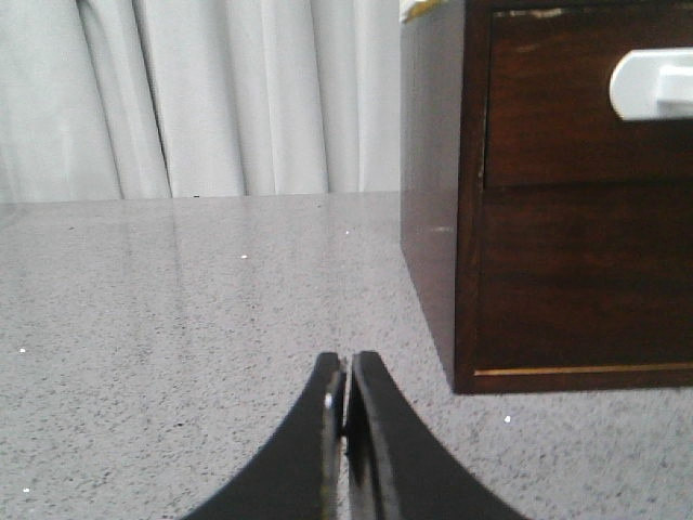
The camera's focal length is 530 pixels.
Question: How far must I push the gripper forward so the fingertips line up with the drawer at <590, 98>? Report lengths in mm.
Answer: 161 millimeters

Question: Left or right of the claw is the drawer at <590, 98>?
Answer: right

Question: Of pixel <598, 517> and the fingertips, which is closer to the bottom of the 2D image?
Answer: pixel <598, 517>

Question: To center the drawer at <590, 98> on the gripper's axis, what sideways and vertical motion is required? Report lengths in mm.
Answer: 117 millimeters right and 45 millimeters up

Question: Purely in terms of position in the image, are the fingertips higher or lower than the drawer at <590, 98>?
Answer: lower

